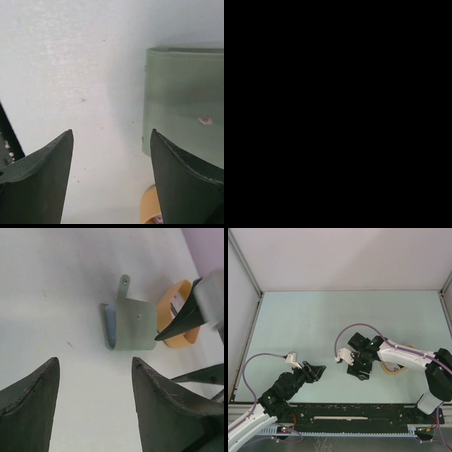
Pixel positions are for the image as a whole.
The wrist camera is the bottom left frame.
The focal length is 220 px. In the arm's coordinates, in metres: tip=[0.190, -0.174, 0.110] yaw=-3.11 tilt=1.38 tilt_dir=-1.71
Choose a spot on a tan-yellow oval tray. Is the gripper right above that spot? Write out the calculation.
Tan-yellow oval tray: pixel (164, 311)
Spot straight below the gripper: (24, 387)
Offset right in the picture ~ 0.234 m
Offset up in the picture ~ 0.169 m
Picture right, in the arm's axes = (cos(yaw), sin(yaw)) = (cos(-3.11), sin(-3.11)) = (-1.000, -0.032)
Picture up, in the arm's axes = (-sin(yaw), cos(yaw)) = (0.032, -1.000)
Move = offset right * picture right + offset up * picture up = 0.234 * (-1.000, -0.032) + 0.169 * (0.032, -1.000) = (-0.229, -0.176) m
New position = tip + move = (0.190, -0.174) + (-0.229, -0.176) = (-0.039, -0.350) m
Distance to move = sqrt((-0.229)**2 + (-0.176)**2) = 0.289 m
Lined up (within 0.02 m)? 0.289 >= 0.02, so no
